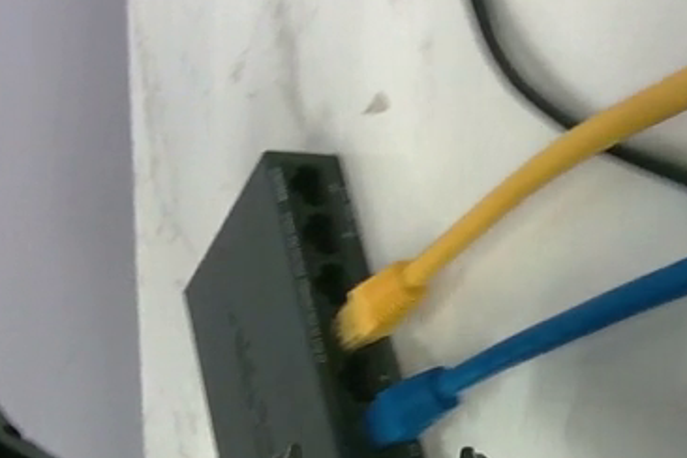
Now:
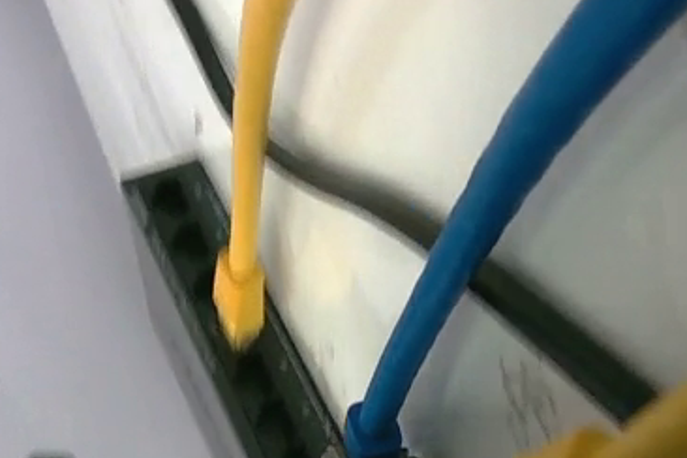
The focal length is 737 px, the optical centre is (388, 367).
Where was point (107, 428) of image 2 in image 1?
[19, 354]
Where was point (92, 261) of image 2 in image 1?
[65, 177]
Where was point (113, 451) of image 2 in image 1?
[17, 379]
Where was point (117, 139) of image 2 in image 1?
[169, 70]
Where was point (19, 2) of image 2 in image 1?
out of view
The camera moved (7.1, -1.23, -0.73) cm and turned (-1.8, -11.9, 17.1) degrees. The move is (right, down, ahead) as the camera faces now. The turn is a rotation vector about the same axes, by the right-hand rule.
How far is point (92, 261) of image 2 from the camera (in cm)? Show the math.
In image 1: (65, 177)
Lens distortion: small
Corrected for the turn = (65, 177) rotated by (1.8, 11.9, -17.1) degrees = (190, 242)
Disparity in x = 190 - 92 = 98 px
Pixels from centre = 190 - 388 = -198 px
Depth = (focal length * move right - pixels from centre * move ahead) / disparity = (737 * 7.1 - (-198) * (-0.73)) / 98 = (5232.7 - 144.54) / 98 = 5088.16 / 98 = 51.9 cm
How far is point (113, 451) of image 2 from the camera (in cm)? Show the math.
In image 1: (17, 379)
Lens distortion: small
Corrected for the turn = (17, 379) rotated by (1.8, 11.9, -17.1) degrees = (206, 435)
Disparity in x = 206 - 113 = 93 px
Pixels from centre = 206 - 388 = -182 px
Depth = (focal length * move right - pixels from centre * move ahead) / disparity = (737 * 7.1 - (-182) * (-0.73)) / 93 = (5232.7 - 132.86) / 93 = 5099.84 / 93 = 54.8 cm
